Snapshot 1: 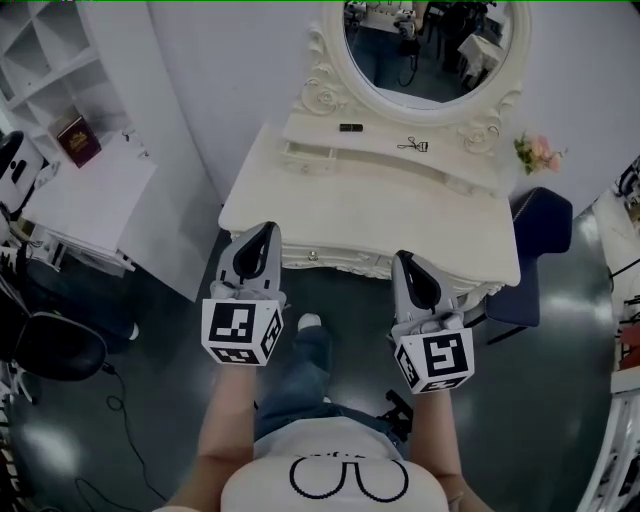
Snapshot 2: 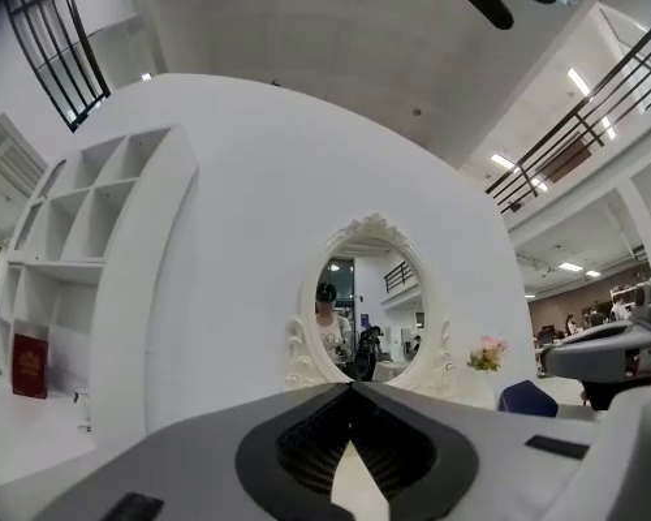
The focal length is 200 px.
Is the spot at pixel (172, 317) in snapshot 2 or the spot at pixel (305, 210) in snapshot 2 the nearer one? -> the spot at pixel (172, 317) in snapshot 2
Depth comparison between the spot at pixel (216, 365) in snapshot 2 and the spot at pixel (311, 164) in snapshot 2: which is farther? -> the spot at pixel (311, 164) in snapshot 2
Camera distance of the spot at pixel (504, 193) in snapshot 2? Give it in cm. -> 278.6 cm
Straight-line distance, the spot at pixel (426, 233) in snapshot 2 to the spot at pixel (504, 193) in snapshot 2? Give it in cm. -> 360.6 cm
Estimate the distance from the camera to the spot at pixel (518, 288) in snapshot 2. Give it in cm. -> 86.4 cm
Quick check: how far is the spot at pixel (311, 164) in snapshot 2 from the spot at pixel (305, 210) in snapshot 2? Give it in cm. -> 30.5 cm
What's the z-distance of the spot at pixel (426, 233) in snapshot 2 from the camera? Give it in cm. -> 90.1 cm
